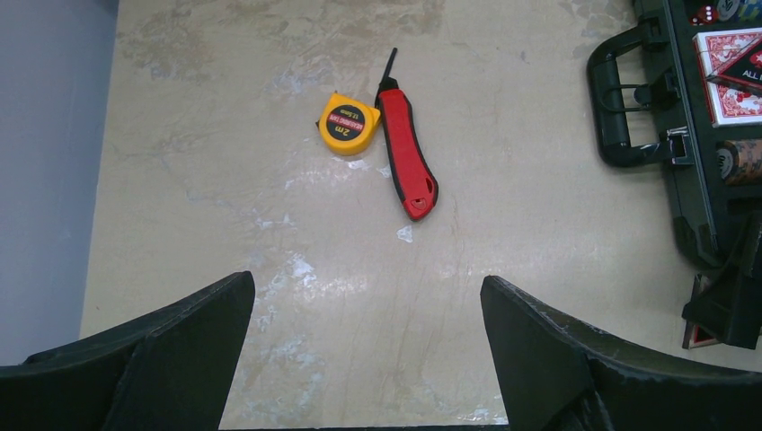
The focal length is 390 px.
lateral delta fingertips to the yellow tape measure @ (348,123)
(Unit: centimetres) left by 3.1cm
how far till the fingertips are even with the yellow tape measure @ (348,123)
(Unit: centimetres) 25.6cm
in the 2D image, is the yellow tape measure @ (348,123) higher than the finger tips yes
